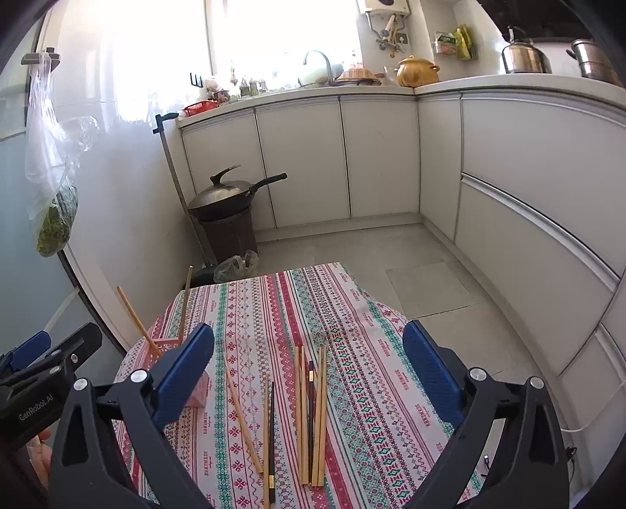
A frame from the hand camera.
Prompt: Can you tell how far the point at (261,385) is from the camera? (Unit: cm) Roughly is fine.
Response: 35 centimetres

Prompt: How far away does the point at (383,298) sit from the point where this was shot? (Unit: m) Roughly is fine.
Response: 0.86 metres

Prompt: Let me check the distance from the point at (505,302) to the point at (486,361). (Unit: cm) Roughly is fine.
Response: 24 centimetres

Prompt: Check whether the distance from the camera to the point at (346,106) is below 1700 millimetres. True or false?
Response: True

